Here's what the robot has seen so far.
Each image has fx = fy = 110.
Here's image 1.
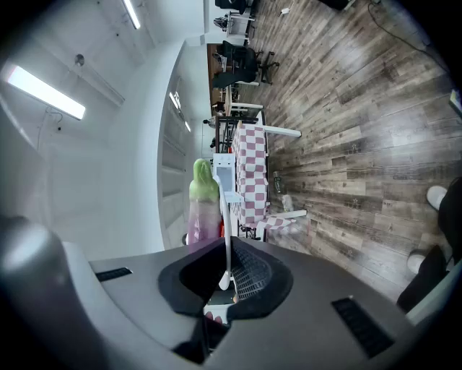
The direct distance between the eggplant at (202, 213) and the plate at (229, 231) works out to 32 millimetres.
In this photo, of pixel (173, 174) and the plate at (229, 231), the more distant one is pixel (173, 174).
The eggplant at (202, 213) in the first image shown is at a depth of 108 millimetres.
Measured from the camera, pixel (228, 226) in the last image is 104 millimetres away.
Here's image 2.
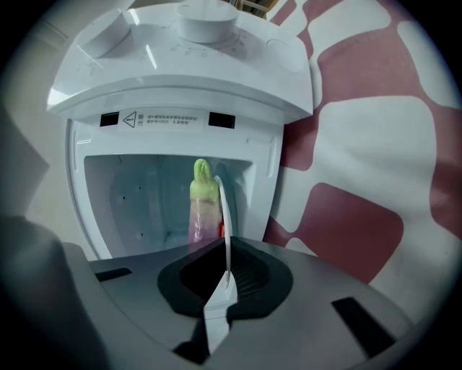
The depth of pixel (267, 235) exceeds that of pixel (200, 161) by 45 millimetres.
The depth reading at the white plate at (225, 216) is 109 millimetres.
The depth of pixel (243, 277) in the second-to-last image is 78 millimetres.
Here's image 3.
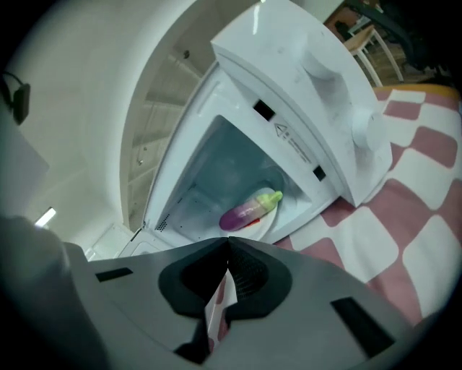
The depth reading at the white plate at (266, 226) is 189 millimetres.
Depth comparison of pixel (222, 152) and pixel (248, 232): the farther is pixel (222, 152).
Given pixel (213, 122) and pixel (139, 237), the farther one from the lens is pixel (139, 237).
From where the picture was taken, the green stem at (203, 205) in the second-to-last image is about 109 millimetres away.
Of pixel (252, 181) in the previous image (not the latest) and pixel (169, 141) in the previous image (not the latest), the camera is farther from pixel (252, 181) in the previous image (not the latest).
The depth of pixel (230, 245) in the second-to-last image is 96 millimetres.
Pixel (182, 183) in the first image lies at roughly 5699 millimetres from the camera.
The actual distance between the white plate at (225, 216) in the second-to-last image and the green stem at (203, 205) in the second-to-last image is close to 25 millimetres.
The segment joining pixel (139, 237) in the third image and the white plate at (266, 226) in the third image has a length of 271 millimetres.
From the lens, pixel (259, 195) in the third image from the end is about 942 millimetres away.
